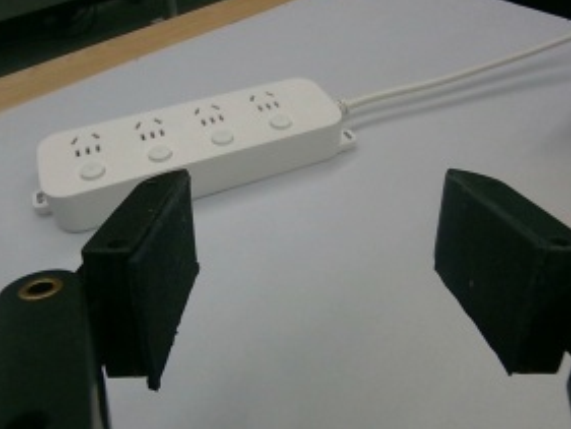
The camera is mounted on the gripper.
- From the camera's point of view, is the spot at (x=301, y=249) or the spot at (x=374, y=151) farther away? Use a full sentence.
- Given the spot at (x=374, y=151) and the spot at (x=301, y=249), the farther one from the lens is the spot at (x=374, y=151).
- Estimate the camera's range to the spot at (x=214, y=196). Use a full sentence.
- In this image, the depth of the spot at (x=214, y=196) is roughly 30.3 centimeters.
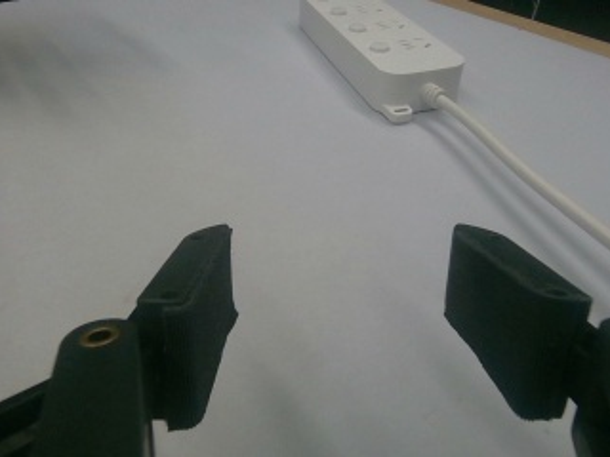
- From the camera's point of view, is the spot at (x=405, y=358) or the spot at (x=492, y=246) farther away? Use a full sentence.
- Given the spot at (x=492, y=246) and the spot at (x=405, y=358), the farther one from the lens is the spot at (x=405, y=358).
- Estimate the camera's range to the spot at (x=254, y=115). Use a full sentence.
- In this image, the depth of the spot at (x=254, y=115) is roughly 29.2 centimeters.
